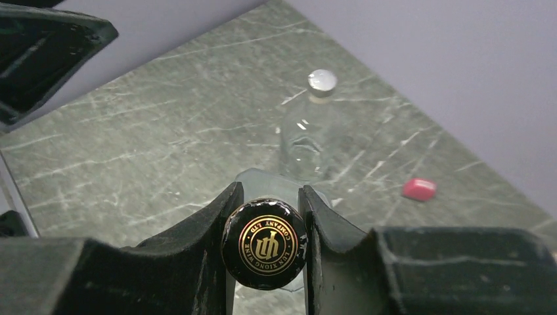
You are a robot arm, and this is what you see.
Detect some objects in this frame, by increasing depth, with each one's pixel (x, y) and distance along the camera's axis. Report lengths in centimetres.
- clear bottle with silver cap: [312, 128], 39.2 cm
- small red object: [417, 189], 47.9 cm

